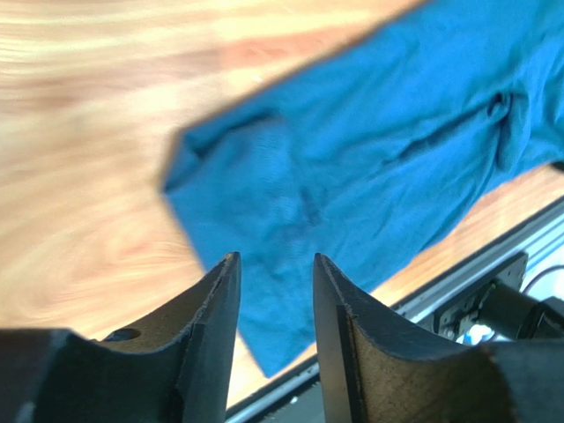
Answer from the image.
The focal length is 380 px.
Looking at this photo, what's the depth of the point at (246, 147)?
[A] 0.224 m
[B] 0.408 m
=> [A]
Compare the depth of the point at (141, 32) and the point at (162, 287); which is closer to the camera?
[A] the point at (162, 287)
[B] the point at (141, 32)
=> [B]
In this image, is the point at (301, 48) over 0.4 m away from the camera?
[A] Yes
[B] No
=> [B]
Quick sanity check: the point at (100, 40) more than 0.3 m out from the camera?
[A] No
[B] Yes
=> [A]
What is the direct line distance between the point at (301, 48) and the point at (7, 109)?
[A] 0.044 m
[B] 0.105 m
[C] 0.068 m
[D] 0.163 m
=> [D]
The point at (7, 109) — depth?
[A] 0.166 m
[B] 0.338 m
[C] 0.687 m
=> [A]
From where this photo was taken, how far away is the point at (406, 374)?
[A] 0.044 m
[B] 0.095 m
=> [A]
Distance between the point at (162, 287) and the point at (100, 40) please
[A] 0.143 m
[B] 0.274 m
=> [A]
